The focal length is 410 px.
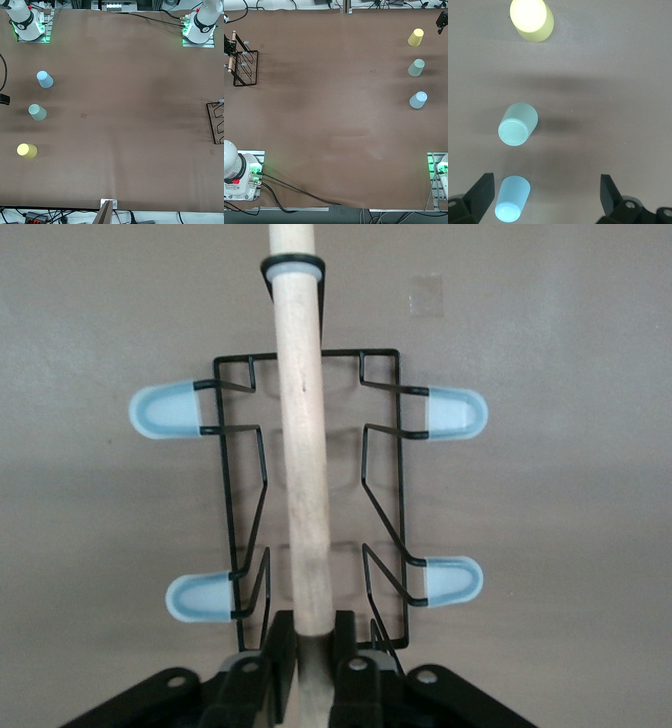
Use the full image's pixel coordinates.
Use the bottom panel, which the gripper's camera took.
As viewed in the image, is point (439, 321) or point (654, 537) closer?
point (439, 321)

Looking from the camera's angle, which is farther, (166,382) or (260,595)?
(260,595)

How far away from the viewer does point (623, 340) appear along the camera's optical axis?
300 mm

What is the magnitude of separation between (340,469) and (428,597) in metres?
0.15

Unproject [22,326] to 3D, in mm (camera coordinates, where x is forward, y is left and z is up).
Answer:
(280, 219, 107)

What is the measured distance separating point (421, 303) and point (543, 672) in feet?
1.01

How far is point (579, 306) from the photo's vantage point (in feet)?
0.97

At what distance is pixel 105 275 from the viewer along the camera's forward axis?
0.28 meters

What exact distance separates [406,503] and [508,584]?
10.7 centimetres

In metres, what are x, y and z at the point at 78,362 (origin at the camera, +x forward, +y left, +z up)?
(0.284, 0.184, 0.084)

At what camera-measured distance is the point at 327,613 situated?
0.14 metres

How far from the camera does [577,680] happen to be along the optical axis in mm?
337

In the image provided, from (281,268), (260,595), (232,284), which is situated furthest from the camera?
(260,595)

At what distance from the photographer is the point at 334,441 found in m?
0.30

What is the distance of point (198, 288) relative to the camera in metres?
0.28

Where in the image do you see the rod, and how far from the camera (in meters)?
[305, 456], 0.130 meters

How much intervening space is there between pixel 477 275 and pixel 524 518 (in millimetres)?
184

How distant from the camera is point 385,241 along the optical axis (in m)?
0.28
